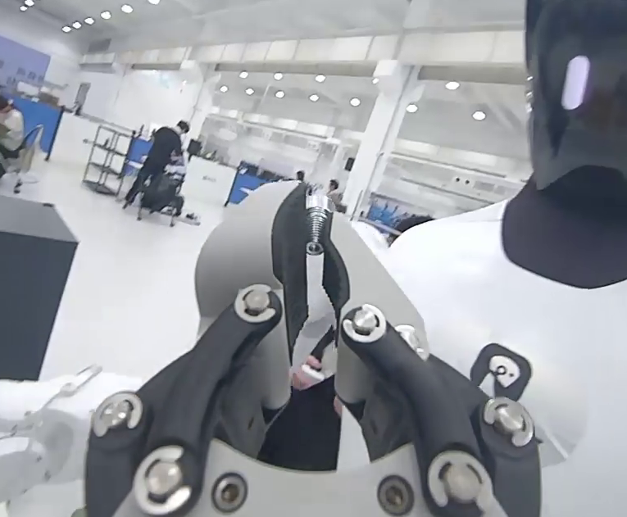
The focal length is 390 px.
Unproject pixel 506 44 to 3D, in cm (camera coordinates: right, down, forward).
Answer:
(225.8, -247.9, 428.0)

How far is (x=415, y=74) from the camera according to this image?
17.052 feet

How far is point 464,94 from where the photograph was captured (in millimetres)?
5223

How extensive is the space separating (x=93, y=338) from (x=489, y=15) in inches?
201.37

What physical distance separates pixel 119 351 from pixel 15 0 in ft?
23.453

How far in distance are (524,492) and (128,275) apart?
3.864 meters

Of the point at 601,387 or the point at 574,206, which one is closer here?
the point at 601,387

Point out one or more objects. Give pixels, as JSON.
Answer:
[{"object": "small threaded metal bolt", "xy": [314, 215]}]

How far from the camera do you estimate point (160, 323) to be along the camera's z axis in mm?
2990

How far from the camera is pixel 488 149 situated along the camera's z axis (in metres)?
5.443

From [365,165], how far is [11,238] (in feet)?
16.759

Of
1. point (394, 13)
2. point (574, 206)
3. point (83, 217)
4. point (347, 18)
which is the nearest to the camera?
point (574, 206)

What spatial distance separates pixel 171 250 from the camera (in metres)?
4.707

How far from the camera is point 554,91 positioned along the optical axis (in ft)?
0.923

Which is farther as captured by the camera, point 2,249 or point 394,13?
point 394,13

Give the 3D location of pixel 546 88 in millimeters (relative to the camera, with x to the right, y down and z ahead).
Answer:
(180, -131, 287)

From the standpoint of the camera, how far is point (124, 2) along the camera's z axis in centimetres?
635.9

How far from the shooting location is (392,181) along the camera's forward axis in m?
5.859
